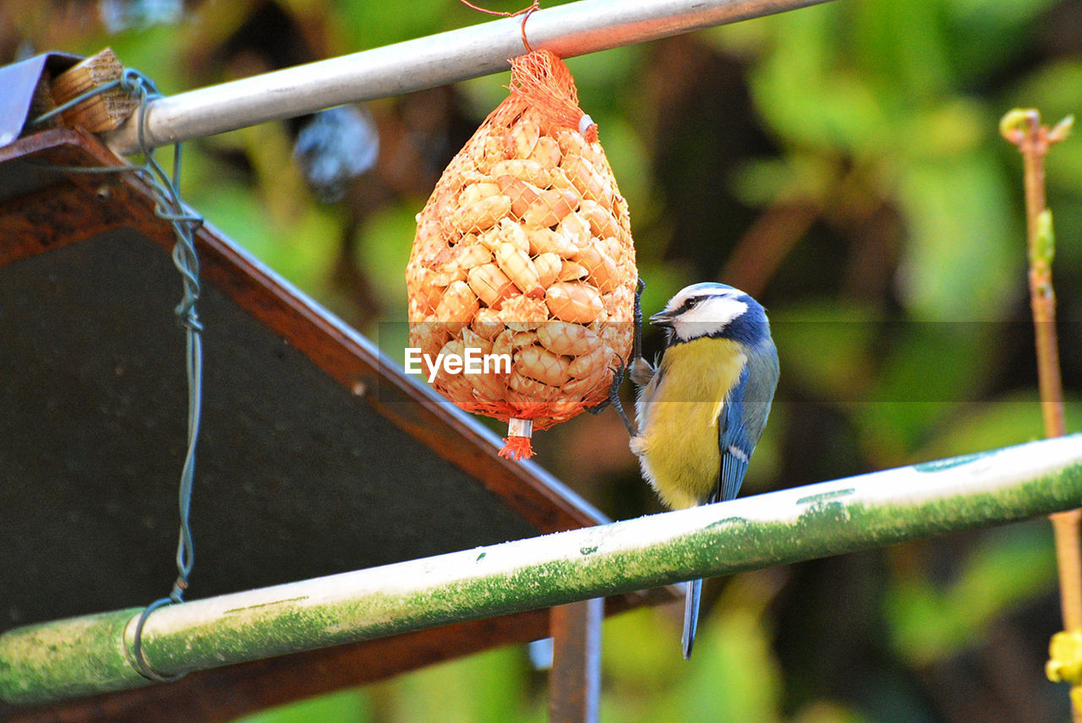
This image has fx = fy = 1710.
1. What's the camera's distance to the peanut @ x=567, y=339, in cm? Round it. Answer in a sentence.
That's 46 centimeters.
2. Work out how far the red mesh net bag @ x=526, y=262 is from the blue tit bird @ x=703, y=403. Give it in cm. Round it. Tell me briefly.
About 18 centimeters.
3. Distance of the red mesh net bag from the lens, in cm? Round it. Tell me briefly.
Depth: 46 centimeters.
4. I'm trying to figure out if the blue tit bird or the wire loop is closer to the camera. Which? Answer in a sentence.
The nearer one is the wire loop.
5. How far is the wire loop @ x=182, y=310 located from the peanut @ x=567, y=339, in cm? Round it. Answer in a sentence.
The distance is about 11 centimeters.
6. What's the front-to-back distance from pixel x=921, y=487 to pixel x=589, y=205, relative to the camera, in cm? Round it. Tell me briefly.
Close to 9 centimeters.
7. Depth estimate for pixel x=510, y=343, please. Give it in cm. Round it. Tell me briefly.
Approximately 46 centimeters.
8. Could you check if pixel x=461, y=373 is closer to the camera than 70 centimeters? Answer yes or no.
yes
